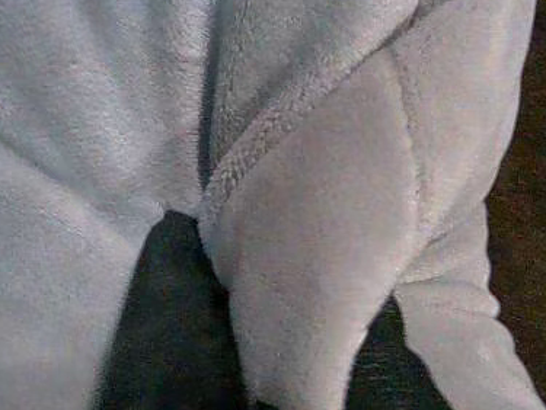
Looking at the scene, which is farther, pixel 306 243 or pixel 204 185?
pixel 204 185

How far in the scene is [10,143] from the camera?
85 millimetres

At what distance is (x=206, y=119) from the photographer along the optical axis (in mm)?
86

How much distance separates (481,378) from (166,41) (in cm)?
6.7

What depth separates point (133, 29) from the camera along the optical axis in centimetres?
8.1

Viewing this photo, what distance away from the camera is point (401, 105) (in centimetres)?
7.0

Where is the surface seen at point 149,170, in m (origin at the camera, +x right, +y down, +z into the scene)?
(-0.019, -0.005, 0.089)

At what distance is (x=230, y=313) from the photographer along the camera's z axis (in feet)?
0.219

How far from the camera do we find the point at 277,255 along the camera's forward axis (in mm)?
66

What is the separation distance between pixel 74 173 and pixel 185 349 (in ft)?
0.130

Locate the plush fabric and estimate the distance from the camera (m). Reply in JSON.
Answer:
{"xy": [34, 95], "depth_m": 0.082}

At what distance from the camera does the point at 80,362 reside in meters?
0.086

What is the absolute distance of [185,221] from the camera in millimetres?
86

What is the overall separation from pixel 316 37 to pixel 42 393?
0.063 meters

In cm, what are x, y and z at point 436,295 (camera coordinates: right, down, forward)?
(2.5, 1.4, 9.3)

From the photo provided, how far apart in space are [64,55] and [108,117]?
10mm

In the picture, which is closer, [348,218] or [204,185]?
[348,218]
